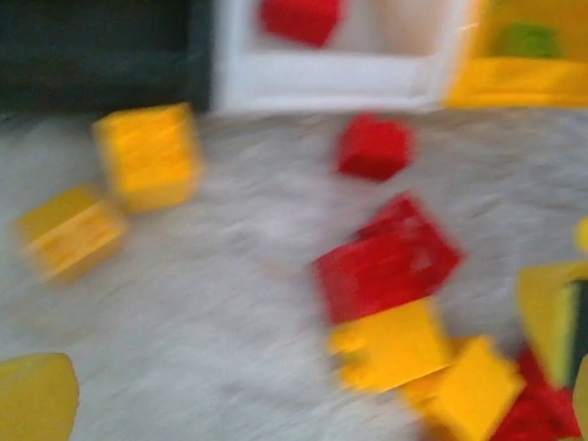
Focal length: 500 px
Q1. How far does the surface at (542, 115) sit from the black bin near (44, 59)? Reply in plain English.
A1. The distance is about 29.8 cm.

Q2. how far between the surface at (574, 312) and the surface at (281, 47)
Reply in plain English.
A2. They're about 20.4 cm apart.

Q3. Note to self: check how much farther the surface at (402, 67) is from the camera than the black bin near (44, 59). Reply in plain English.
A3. Looks like 5.1 cm.

